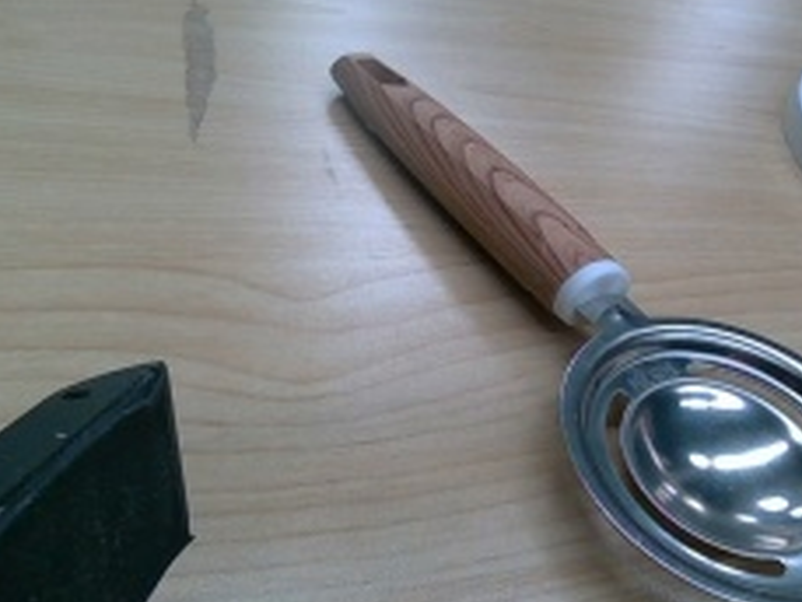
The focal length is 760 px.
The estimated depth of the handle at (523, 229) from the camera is 7.0 inches.
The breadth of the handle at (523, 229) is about 0.8 inches.
